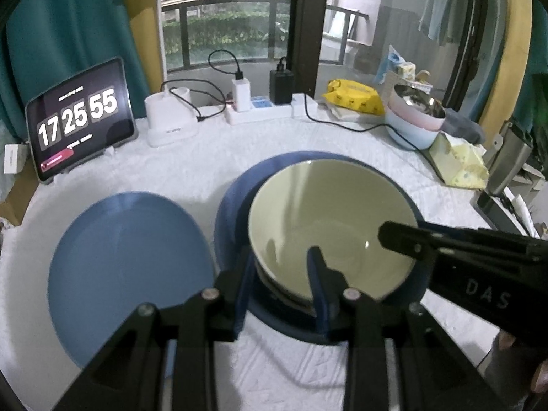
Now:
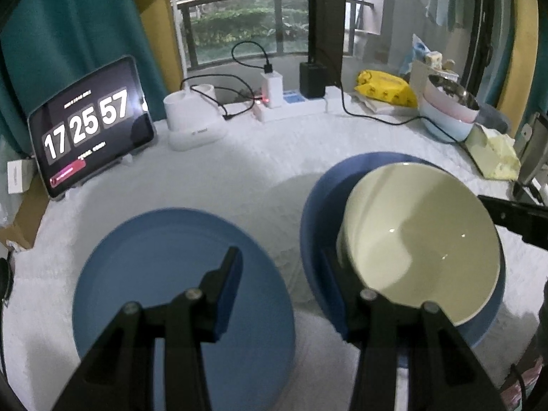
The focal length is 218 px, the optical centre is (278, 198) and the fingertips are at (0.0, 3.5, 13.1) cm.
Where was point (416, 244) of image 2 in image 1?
[343, 236]
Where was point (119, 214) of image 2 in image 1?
[97, 198]
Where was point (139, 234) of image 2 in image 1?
[109, 213]
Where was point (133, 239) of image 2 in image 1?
[105, 217]
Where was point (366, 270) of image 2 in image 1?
[285, 254]
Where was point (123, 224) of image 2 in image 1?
[94, 204]
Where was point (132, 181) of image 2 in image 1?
[112, 170]
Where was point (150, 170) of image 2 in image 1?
[128, 161]
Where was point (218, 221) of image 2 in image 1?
[170, 204]
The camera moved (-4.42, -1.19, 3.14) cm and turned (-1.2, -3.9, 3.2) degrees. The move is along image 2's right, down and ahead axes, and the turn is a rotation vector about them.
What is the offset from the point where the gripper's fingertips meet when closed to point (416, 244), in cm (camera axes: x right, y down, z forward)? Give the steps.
Match in image 1: (343, 236)
Lens distortion: too large to triangulate
Estimated depth ≈ 15.1 cm
Right of the camera ≈ 11.4 cm
Down from the camera ≈ 3.8 cm
From the fingertips = (right, down, depth) − fingertips = (11.4, 3.8, 15.1) − (0.0, 3.5, 13.1) = (11.4, 0.3, 2.0) cm
Would closing now pinch that exact spot? no
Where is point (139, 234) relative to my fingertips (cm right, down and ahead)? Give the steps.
Match in image 1: (109, 213)
Lens distortion: noticeable, but triangulation still works here
With the camera's turn undone = (109, 213) rotated by (1.2, 3.9, -3.2) degrees = (133, 216)
Parallax in y = 216 − 234 = -18 px
Pixels from centre = 216 − 198 = 18 px
Depth = (focal length × move down − pixels from centre × move ahead) / parallax = (218 × (-1.19) − 18 × 3.14) / (-18) = (-259.42 − 56.52) / (-18) = -315.94 / (-18) = 17.6 cm
Right of the camera ≈ -13.3 cm
Down from the camera ≈ 3.4 cm
From the fingertips = (right, down, depth) − fingertips = (-13.3, 3.4, 17.6) − (0.0, 3.5, 13.1) = (-13.3, -0.1, 4.5) cm
Would closing now pinch that exact spot? no
